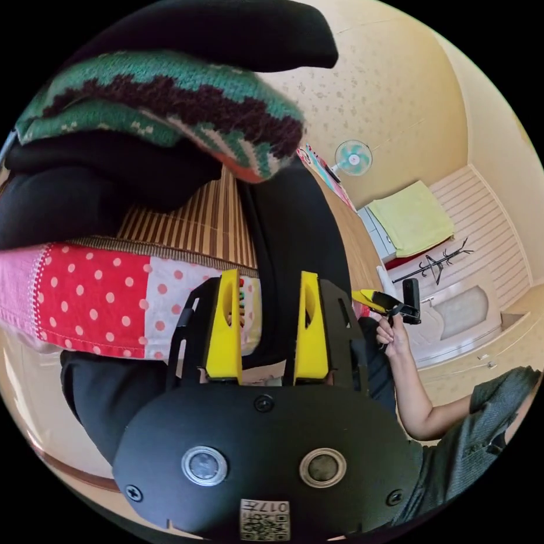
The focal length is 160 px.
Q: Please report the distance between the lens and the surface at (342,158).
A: It's roughly 1.63 meters from the lens.
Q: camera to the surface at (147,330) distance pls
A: It's 0.14 meters away.
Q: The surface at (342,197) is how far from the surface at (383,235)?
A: About 1.52 meters apart.
